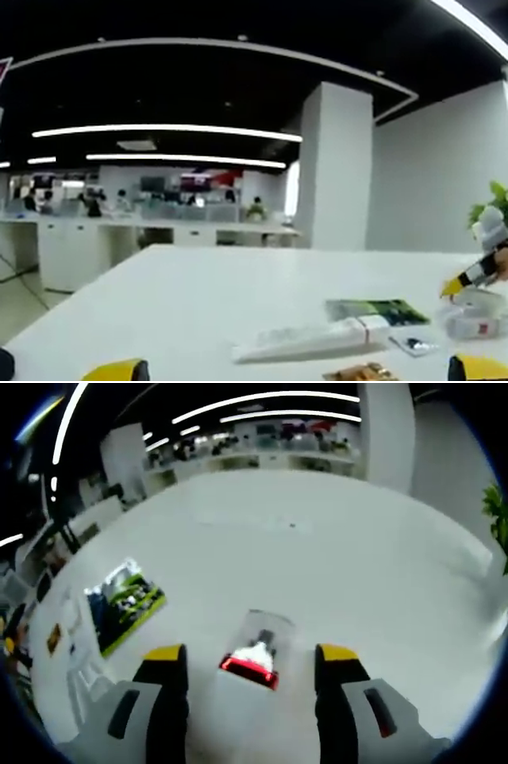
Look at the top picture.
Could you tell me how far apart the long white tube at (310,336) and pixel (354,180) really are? 304.5 cm
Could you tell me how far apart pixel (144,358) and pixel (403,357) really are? 29.1 cm
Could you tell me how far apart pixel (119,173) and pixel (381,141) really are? 522.6 cm
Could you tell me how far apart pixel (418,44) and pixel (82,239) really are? 391.6 cm
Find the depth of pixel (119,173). 544.1 cm
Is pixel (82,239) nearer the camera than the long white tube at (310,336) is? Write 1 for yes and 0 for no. 0
